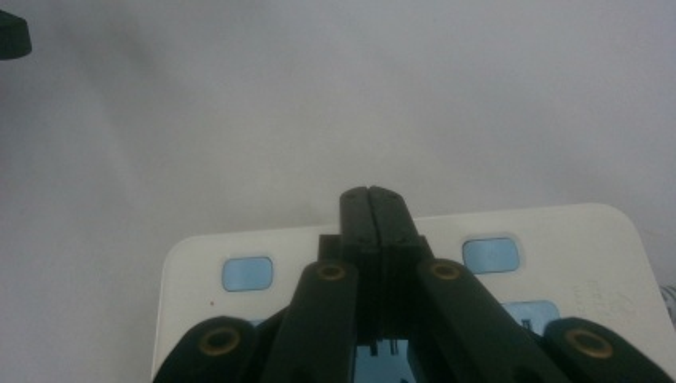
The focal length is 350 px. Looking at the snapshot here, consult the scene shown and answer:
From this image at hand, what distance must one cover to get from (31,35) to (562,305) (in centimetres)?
30.6

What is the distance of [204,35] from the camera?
0.199 metres

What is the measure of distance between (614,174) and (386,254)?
13.6 cm

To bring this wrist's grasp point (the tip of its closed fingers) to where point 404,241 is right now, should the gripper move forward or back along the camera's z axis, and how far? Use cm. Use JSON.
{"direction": "back", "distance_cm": 3.5}

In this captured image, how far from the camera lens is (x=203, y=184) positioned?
167mm

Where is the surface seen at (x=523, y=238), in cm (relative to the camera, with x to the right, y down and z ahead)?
(6.3, 1.6, 11.8)

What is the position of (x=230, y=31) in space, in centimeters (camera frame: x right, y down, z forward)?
(-6.2, -9.2, 19.8)

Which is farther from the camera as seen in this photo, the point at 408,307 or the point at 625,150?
the point at 625,150

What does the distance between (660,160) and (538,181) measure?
0.177ft

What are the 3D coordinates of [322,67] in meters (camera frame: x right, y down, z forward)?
(-0.008, -0.066, 0.184)

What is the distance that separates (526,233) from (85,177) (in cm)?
20.2

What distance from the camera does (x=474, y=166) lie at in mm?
159

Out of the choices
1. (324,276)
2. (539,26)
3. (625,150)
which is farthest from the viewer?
(539,26)

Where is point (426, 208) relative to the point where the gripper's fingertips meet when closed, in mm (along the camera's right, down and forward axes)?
(31, 1, 42)

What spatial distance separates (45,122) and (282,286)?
172 millimetres

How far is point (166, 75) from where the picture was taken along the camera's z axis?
0.191 metres

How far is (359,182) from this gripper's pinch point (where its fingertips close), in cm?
5.0

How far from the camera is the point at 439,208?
0.506 ft

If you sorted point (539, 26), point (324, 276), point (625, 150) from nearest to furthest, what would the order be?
1. point (324, 276)
2. point (625, 150)
3. point (539, 26)

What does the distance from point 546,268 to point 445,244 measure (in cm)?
3.3

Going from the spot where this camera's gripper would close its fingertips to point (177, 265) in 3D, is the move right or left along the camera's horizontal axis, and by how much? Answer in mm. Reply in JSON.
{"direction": "left", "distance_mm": 67}

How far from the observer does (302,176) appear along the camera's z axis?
165mm

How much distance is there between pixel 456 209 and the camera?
0.502 ft

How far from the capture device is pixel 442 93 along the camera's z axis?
0.173 metres

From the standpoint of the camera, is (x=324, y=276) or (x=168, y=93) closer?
(x=324, y=276)

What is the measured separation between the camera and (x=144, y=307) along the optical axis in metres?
0.150
